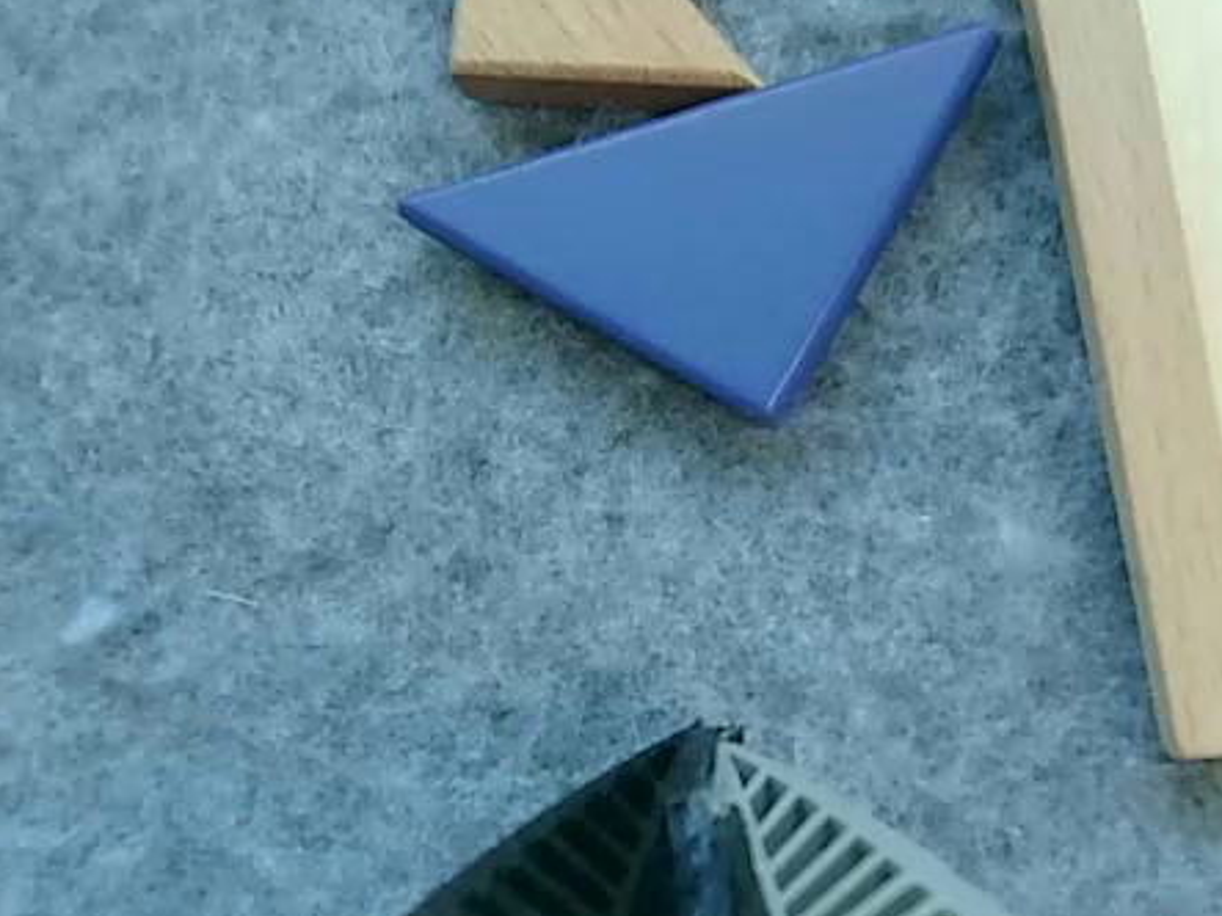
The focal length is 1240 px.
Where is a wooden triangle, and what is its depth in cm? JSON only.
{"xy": [586, 17], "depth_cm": 13.2}
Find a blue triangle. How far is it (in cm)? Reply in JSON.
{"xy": [721, 227], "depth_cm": 12.7}
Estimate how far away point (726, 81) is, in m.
0.131
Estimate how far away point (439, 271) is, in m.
0.140
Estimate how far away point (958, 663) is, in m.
0.131
